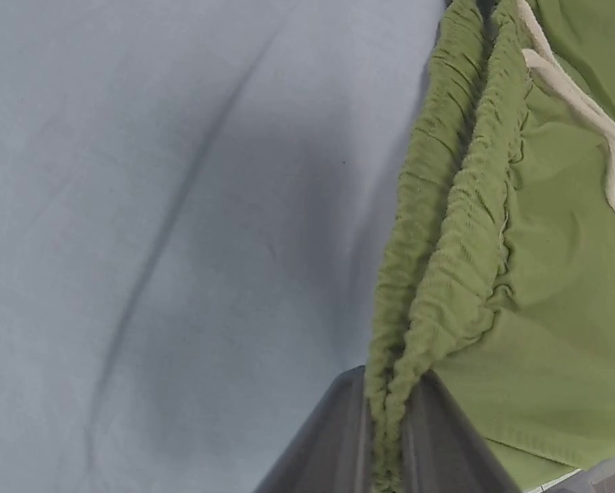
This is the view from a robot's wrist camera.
Which has the larger depth value, the spot at pixel (208,135) or the spot at pixel (366,163)?
Answer:
the spot at pixel (366,163)
Could you figure out which of the spot at pixel (284,171) and the spot at pixel (152,75) is farther away?
Answer:
the spot at pixel (284,171)
i need the depth for the spot at pixel (79,20)
Give it in cm.
Answer:
approximately 7.9 centimeters
Roughly how far is the spot at pixel (199,232) from the spot at pixel (284,171) in the actual scene in cm?
Answer:
approximately 3.3 centimeters
Quick one: depth of the spot at pixel (199,232) in cm?
Answer:
approximately 10.3 centimeters
Tell me how far into the scene the spot at pixel (193,359) sits, measured from the camera. Give it in cm.
Answer:
approximately 10.6 centimeters
